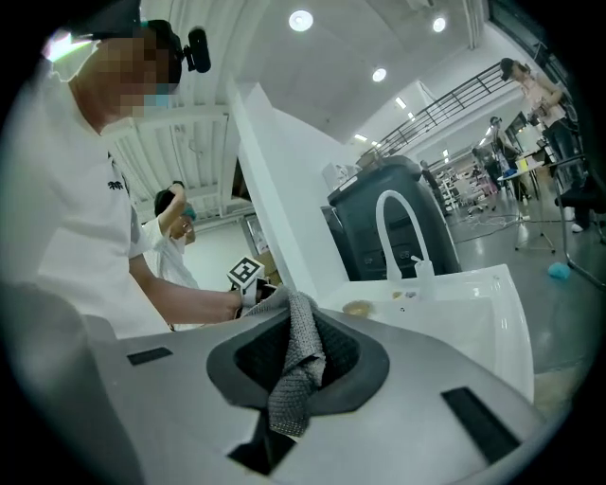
Find out if the spot at (280,254) is farther than 90 centimeters from the camera
(A) Yes (B) No
A
Find the distance between the spot at (355,334) and the spot at (301,305).
(A) 43.9 centimeters (B) 9.5 centimeters (C) 4.4 centimeters (D) 20.5 centimeters
C
Range to the spot at (301,305)?
(A) 9.8 centimeters (B) 4.6 centimeters
A
Taking the spot at (263,332) as the reference, how far behind it is the spot at (398,223) in depth?
(A) 115.2 centimeters (B) 56.3 centimeters
B
What's the distance from my viewpoint to the spot at (355,334)?
(A) 1.4 centimeters (B) 2.9 centimeters (C) 6.3 centimeters
C
Is the spot at (213,280) at less than 200 centimeters from the camera?
(A) Yes (B) No
B
Find the distance between the spot at (188,252) and the camera.
(A) 150.1 centimeters (B) 290.8 centimeters
B
